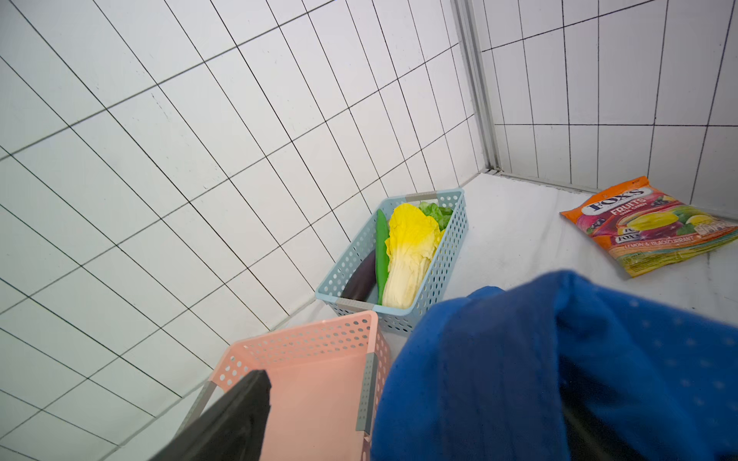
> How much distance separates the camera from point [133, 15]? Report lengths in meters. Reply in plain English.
Point [133, 15] is at a depth of 0.35 meters.
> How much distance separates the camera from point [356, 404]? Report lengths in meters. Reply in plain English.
Point [356, 404] is at a depth of 0.36 meters.
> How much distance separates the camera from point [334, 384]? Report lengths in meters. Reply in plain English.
Point [334, 384] is at a depth of 0.39 meters.
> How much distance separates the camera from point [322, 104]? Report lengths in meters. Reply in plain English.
Point [322, 104] is at a depth of 0.51 meters.
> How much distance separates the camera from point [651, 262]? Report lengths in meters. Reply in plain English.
Point [651, 262] is at a depth of 0.32 meters.
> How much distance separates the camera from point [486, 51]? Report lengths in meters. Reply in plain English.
Point [486, 51] is at a depth of 0.56 meters.
